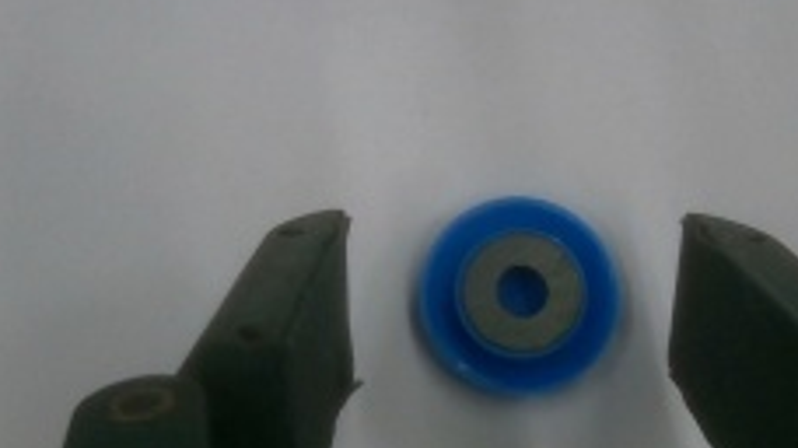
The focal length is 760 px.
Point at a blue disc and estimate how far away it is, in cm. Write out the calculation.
Pixel: (519, 285)
Endpoints: (418, 295), (617, 295)
Size in the image = 617 − 418 = 199 px
Actual size ≈ 3.0 cm
Distance = focal length × actual size / size in the image = 760 × 3.0 / 199 = 11.5 cm
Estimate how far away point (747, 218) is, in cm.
12.3
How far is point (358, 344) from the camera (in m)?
0.119
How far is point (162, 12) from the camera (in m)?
0.132
